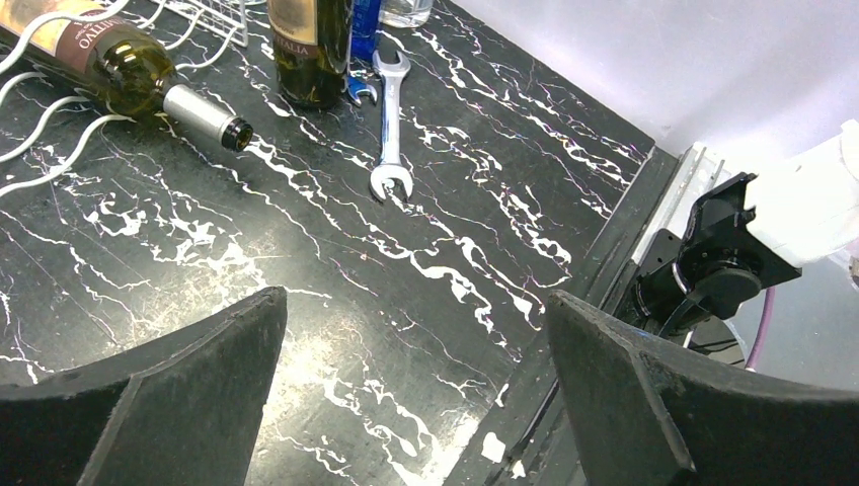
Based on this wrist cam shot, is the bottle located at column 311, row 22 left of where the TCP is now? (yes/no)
yes
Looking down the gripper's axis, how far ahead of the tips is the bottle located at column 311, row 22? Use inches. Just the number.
11.9
